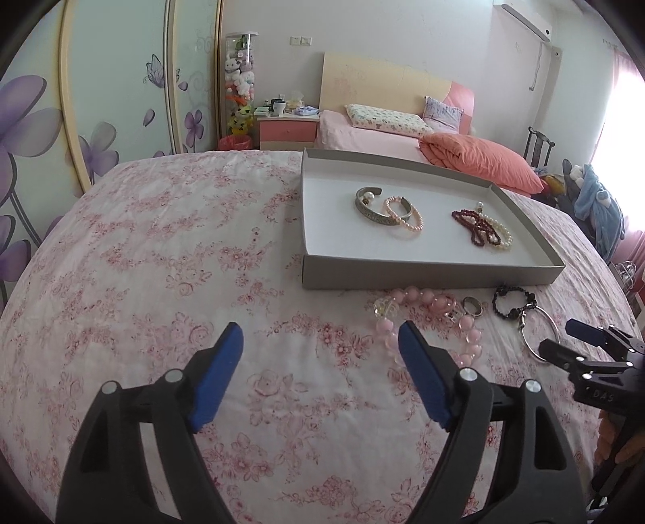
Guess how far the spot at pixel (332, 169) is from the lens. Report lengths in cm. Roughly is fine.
31
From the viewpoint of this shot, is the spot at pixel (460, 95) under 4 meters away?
yes
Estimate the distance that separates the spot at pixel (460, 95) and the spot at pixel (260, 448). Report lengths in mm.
2644
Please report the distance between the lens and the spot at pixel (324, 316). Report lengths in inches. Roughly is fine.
7
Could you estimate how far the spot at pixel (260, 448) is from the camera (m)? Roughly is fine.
0.10
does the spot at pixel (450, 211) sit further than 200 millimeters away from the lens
yes
